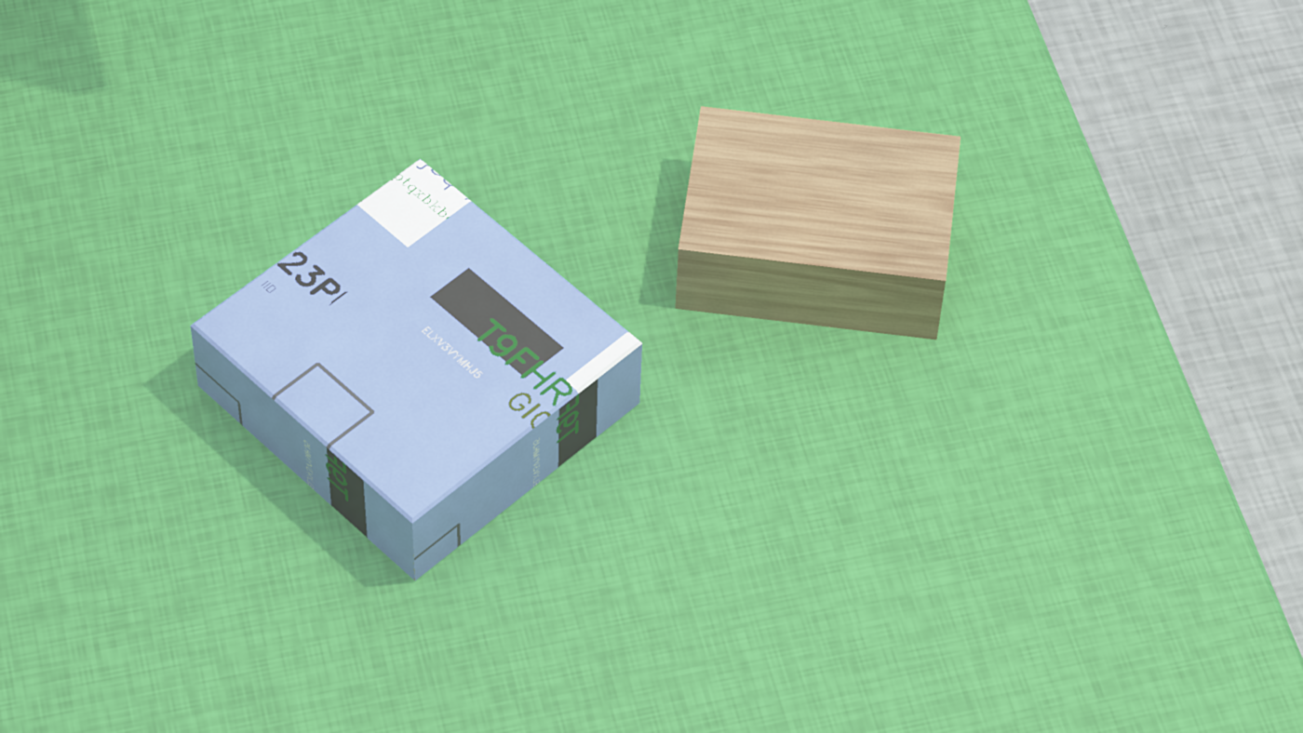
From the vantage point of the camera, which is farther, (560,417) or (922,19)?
(922,19)

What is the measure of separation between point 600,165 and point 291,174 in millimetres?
87

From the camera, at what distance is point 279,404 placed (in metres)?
0.935

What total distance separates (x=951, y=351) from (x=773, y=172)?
6.9 centimetres

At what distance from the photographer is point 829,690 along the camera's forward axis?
92.2cm

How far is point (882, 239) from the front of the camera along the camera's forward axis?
0.974 metres

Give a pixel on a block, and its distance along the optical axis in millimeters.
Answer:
(817, 222), 977 millimeters

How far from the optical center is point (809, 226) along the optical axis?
3.201 ft

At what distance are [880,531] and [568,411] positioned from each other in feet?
0.290

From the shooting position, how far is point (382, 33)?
3.436ft

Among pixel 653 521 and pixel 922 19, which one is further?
pixel 922 19

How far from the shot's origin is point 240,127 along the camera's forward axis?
1025 mm

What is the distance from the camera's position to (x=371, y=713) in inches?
35.99

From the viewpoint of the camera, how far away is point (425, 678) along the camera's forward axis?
3.021ft

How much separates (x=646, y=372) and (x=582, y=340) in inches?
1.40

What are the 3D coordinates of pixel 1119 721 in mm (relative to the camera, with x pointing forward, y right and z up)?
(919, 119, -90)

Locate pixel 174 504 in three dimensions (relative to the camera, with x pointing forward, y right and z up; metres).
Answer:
(0.950, -0.126, -0.036)
